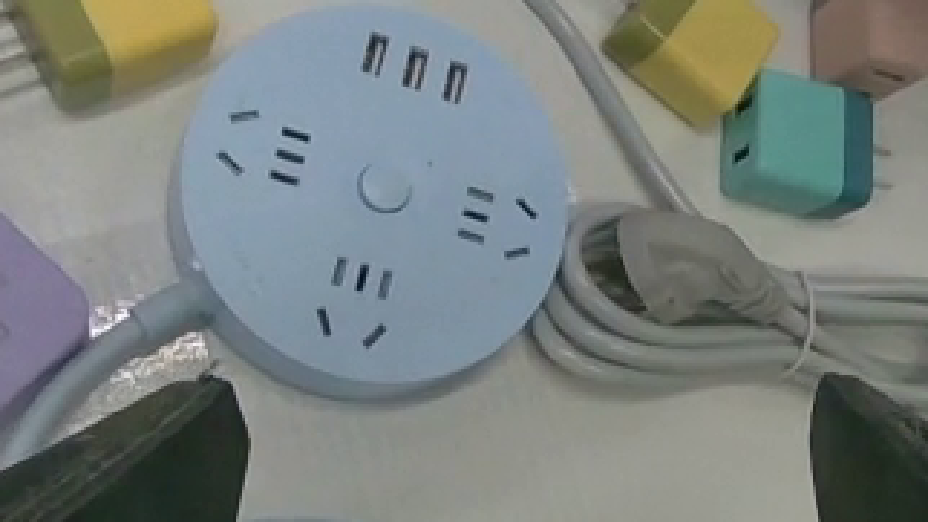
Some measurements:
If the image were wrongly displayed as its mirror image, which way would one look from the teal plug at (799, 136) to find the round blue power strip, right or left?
right
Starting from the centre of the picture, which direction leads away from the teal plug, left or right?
left
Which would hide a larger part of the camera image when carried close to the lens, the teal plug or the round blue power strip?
the round blue power strip
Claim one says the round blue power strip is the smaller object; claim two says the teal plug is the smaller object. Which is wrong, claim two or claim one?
claim one
